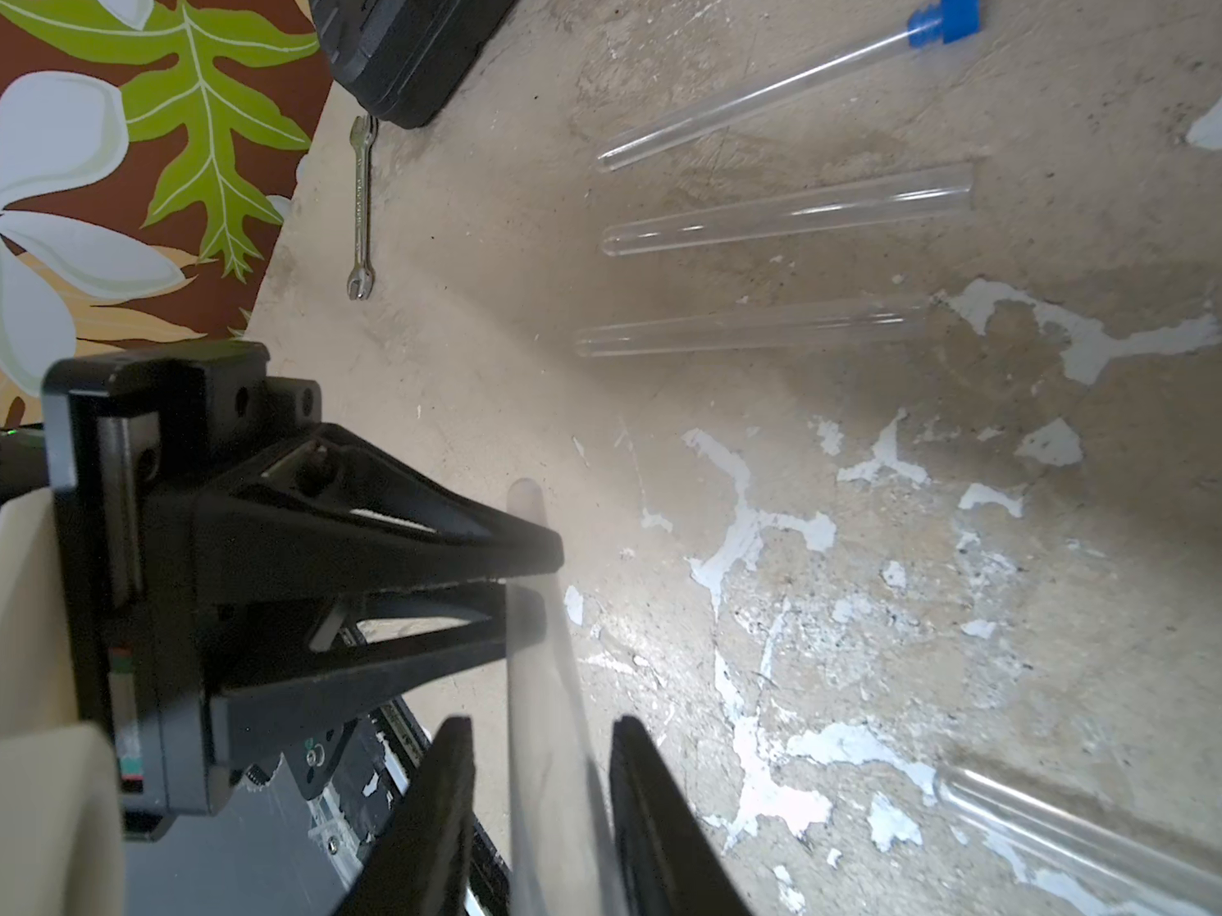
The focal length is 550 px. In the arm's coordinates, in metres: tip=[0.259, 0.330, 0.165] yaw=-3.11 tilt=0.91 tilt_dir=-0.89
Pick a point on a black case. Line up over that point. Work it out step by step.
Black case: pixel (426, 20)
Where the gripper would land: (539, 749)
Error right in the picture ≈ -0.163 m
Error up in the picture ≈ 0.333 m
Picture right, in the arm's axes = (cos(yaw), sin(yaw)) = (cos(-3.11), sin(-3.11)) = (-1.000, -0.032)
Picture up, in the arm's axes = (-sin(yaw), cos(yaw)) = (0.032, -1.000)
Move = error right · picture right + error up · picture up = -0.163 · (-1.000, -0.032) + 0.333 · (0.032, -1.000) = (0.174, -0.328) m
Target = tip + move = (0.259, 0.330) + (0.174, -0.328) = (0.433, 0.002) m
Distance to move = √(0.174² + (-0.328)²) = 0.371 m
Lined up before moving (within 0.02 m)? 0.371 ≥ 0.02, so no
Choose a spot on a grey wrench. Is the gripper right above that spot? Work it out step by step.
Grey wrench: pixel (361, 201)
Where the gripper would land: (539, 749)
Error right in the picture ≈ -0.288 m
Error up in the picture ≈ 0.292 m
Picture right, in the arm's axes = (cos(yaw), sin(yaw)) = (cos(-3.11), sin(-3.11)) = (-1.000, -0.032)
Picture up, in the arm's axes = (-sin(yaw), cos(yaw)) = (0.032, -1.000)
Move = error right · picture right + error up · picture up = -0.288 · (-1.000, -0.032) + 0.292 · (0.032, -1.000) = (0.297, -0.283) m
Target = tip + move = (0.259, 0.330) + (0.297, -0.283) = (0.556, 0.047) m
Distance to move = √(0.297² + (-0.283)²) = 0.410 m
Lined up (within 0.02 m)? 0.410 ≥ 0.02, so no
